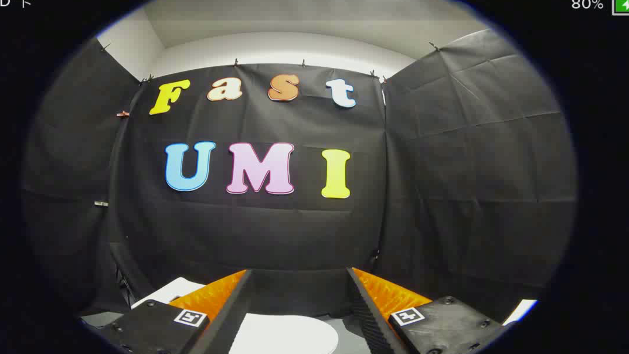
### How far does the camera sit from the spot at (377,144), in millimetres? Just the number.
1113

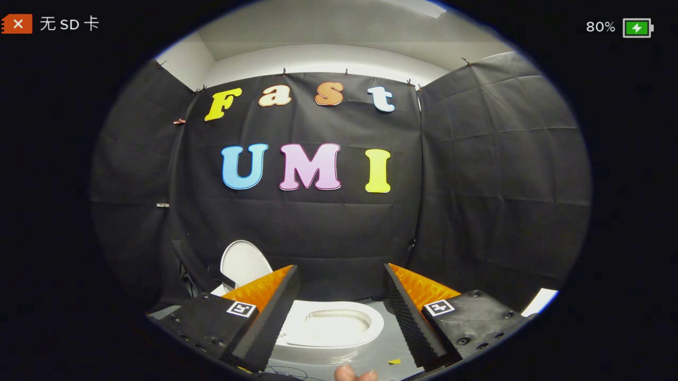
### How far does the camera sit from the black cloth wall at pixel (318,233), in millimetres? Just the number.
1000

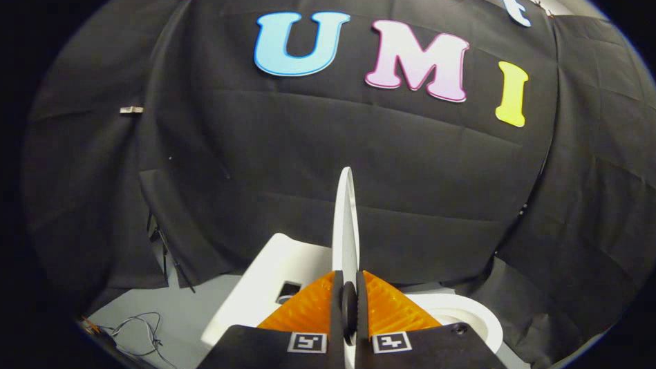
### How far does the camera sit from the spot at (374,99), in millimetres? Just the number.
684

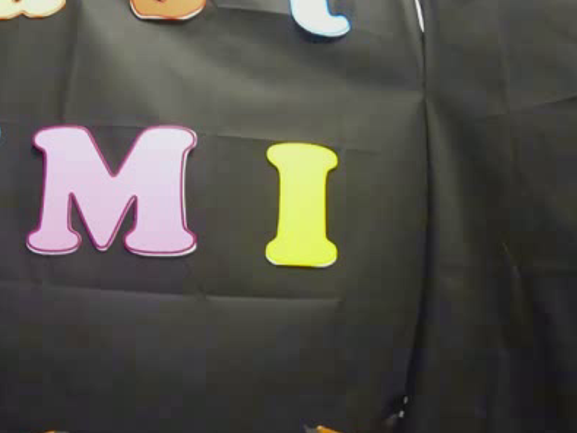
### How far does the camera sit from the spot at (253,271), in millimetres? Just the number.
1002

